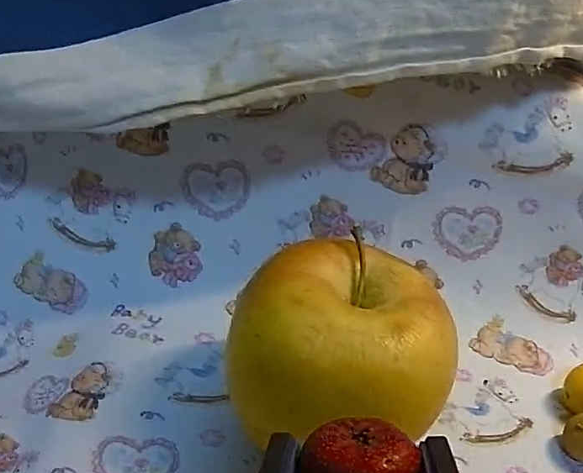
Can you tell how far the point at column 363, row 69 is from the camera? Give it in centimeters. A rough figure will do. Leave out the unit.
19
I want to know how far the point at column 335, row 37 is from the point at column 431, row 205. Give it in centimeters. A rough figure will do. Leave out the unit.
11
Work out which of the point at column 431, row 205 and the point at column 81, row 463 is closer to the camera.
point at column 81, row 463
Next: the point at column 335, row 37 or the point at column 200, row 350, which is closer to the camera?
point at column 335, row 37
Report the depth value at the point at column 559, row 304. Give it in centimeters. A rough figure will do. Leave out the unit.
26
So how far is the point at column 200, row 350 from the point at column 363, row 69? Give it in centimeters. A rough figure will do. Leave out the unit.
15
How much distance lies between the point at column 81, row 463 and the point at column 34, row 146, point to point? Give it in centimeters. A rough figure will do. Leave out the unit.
17
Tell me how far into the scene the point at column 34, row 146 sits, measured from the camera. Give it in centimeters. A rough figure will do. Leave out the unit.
26
